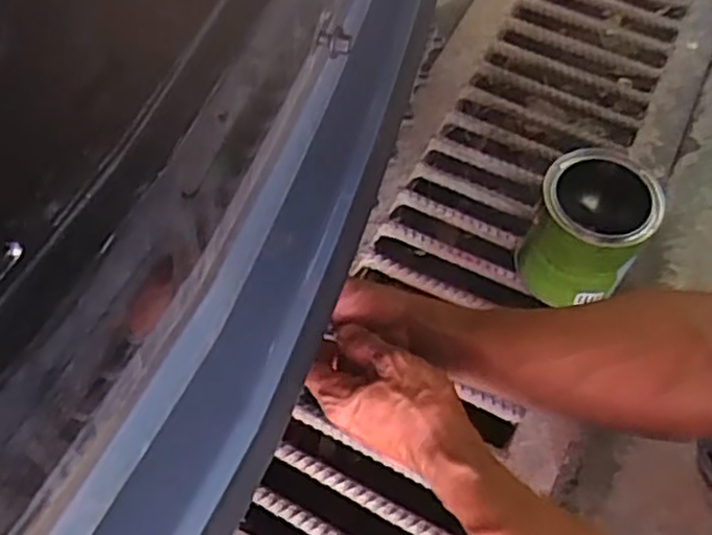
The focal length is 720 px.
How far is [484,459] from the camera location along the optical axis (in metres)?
0.428

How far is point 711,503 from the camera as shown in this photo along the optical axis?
625 millimetres

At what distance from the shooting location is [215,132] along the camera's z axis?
23.6cm

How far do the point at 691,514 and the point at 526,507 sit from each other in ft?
1.018

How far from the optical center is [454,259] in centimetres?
79.0

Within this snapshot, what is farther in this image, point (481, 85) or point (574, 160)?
point (481, 85)

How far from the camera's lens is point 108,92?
0.314 metres

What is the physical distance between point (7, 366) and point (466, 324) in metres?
0.381

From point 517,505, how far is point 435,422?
6.9 cm

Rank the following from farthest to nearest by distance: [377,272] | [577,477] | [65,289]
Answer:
1. [377,272]
2. [577,477]
3. [65,289]

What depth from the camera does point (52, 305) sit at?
0.639 ft

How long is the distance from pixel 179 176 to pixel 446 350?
32.2 centimetres

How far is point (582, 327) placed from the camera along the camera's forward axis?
45.9 cm

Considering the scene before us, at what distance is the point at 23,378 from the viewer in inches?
7.39

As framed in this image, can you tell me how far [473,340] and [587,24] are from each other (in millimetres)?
718

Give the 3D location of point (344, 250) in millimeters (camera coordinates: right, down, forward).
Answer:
(-8, -13, 527)

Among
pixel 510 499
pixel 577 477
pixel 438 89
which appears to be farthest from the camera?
pixel 438 89

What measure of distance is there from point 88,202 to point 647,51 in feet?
3.325

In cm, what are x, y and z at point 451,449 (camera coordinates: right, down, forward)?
(5.7, 11.0, 42.9)

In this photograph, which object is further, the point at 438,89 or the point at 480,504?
the point at 438,89

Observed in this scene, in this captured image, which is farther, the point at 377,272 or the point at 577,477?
the point at 377,272

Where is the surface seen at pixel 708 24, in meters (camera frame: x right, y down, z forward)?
(0.484, -0.334, 0.983)

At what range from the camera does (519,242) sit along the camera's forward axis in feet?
2.573
